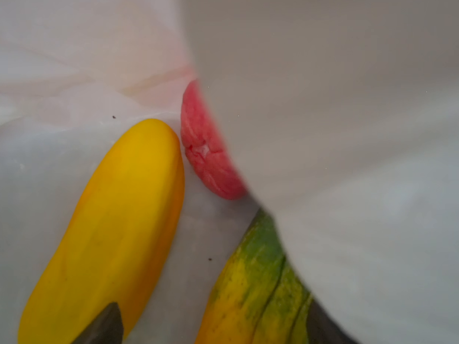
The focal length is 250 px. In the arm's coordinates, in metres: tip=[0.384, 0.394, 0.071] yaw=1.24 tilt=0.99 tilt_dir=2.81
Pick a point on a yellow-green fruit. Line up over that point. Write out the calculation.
Yellow-green fruit: at (254, 321)
Spot straight below the gripper: (211, 320)
Gap right in the picture ≈ 0.020 m
Gap up in the picture ≈ 0.000 m
Picture right, in the arm's axes = (cos(yaw), sin(yaw)) = (cos(1.24), sin(1.24)) = (0.325, 0.946)
Picture up, in the arm's axes = (-sin(yaw), cos(yaw)) = (-0.946, 0.325)
Move = gap right × picture right + gap up × picture up = 0.020 × (0.325, 0.946) + 0.000 × (-0.946, 0.325) = (0.007, 0.019) m
Target = tip + move = (0.384, 0.394) + (0.007, 0.019) = (0.391, 0.413) m
Distance to move = √(0.007² + 0.019²) = 0.02025 m
Lined up before moving (within 0.02 m)? 0.02025 ≥ 0.02, so no
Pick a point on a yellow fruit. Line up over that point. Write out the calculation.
Yellow fruit: at (116, 232)
Spot straight below the gripper: (211, 320)
Gap right in the picture ≈ -0.046 m
Gap up in the picture ≈ 0.034 m
Picture right, in the arm's axes = (cos(yaw), sin(yaw)) = (cos(1.24), sin(1.24)) = (0.325, 0.946)
Picture up, in the arm's axes = (-sin(yaw), cos(yaw)) = (-0.946, 0.325)
Move = gap right × picture right + gap up × picture up = -0.046 × (0.325, 0.946) + 0.034 × (-0.946, 0.325) = (-0.047, -0.032) m
Target = tip + move = (0.384, 0.394) + (-0.047, -0.032) = (0.337, 0.362) m
Distance to move = √((-0.047)² + (-0.032)²) = 0.057 m
Lined up before moving (within 0.02 m)? 0.057 ≥ 0.02, so no
